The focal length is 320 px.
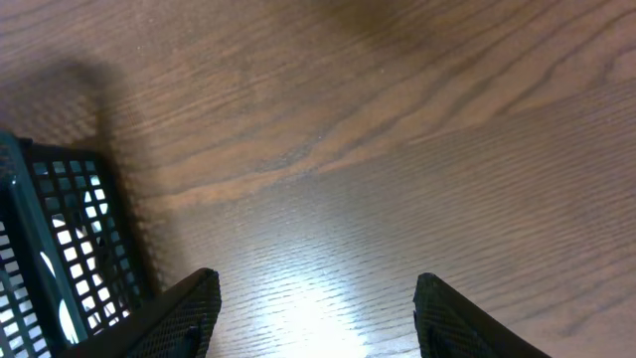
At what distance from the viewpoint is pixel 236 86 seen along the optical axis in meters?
0.263

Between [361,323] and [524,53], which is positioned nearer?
[524,53]

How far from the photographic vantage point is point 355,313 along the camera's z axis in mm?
270

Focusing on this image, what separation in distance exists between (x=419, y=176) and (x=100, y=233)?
25.3 cm

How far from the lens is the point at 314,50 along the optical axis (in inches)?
9.92

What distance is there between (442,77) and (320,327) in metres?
0.226

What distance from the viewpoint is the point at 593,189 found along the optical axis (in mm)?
236

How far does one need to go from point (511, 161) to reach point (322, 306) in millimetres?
189

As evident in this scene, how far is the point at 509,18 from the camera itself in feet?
0.760

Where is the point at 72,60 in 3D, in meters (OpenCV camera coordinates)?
(-0.213, -0.103, 0.279)

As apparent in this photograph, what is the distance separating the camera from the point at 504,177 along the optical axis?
24.4cm

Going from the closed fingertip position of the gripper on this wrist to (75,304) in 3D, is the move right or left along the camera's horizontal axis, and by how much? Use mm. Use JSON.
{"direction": "left", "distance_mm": 151}

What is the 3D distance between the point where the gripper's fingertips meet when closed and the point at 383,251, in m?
0.177

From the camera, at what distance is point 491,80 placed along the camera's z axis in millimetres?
238

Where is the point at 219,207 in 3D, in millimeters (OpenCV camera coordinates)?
(-82, 25, 276)

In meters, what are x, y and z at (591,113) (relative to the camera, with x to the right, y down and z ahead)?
(0.200, -0.046, 0.231)

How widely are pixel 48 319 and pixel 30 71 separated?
0.736 ft

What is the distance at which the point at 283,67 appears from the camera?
25.6 centimetres

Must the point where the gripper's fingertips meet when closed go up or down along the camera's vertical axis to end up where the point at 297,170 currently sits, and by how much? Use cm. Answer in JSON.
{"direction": "up", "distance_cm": 4.1}

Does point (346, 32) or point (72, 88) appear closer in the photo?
point (346, 32)

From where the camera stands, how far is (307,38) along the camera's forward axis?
25.2cm

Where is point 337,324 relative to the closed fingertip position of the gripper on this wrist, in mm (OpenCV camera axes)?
(19, 90, 178)

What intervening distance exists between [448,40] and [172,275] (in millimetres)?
301

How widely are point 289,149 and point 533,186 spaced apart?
0.189 meters
